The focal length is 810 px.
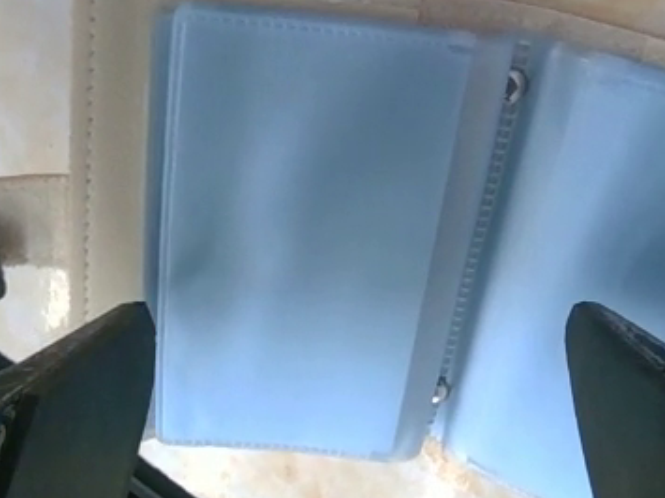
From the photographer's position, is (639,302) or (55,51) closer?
(639,302)

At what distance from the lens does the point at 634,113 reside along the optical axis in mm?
137

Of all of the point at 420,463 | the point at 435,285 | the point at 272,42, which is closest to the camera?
the point at 272,42

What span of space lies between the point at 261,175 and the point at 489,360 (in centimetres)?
6.3

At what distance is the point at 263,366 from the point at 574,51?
84 mm

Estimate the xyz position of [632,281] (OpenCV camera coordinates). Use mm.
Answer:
(56, 6, 148)

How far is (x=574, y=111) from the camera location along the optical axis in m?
0.142

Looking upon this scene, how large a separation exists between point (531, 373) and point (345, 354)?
3.8 centimetres

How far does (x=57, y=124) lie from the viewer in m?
0.222

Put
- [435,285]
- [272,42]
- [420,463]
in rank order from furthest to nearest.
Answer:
[420,463] → [435,285] → [272,42]

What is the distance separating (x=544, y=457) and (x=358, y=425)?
41 mm

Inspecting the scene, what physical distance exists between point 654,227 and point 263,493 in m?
0.140

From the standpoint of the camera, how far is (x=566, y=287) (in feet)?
0.507

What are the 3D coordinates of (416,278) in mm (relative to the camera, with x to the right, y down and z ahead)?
(16, 5, 154)

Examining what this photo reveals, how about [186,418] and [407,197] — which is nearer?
[407,197]

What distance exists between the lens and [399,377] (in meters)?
0.165

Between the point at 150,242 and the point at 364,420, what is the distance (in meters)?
0.058

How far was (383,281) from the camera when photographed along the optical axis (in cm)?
15.4

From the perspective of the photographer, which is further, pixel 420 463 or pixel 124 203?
pixel 420 463

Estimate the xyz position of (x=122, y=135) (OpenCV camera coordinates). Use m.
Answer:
(-0.037, -0.020, 0.144)

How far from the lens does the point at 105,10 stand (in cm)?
13.4

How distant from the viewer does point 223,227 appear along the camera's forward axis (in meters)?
0.149

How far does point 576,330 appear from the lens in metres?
0.142
